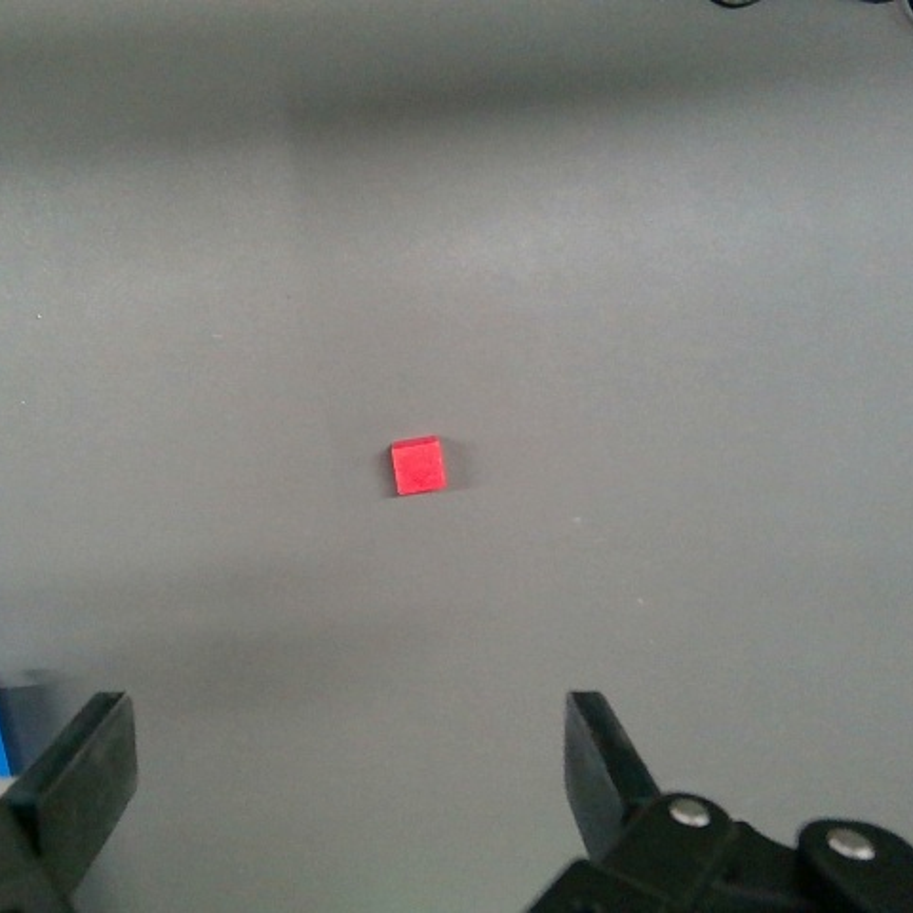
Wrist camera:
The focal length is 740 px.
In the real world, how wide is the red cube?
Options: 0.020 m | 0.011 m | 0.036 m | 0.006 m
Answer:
0.036 m
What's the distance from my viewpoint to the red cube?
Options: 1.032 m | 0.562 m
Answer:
0.562 m
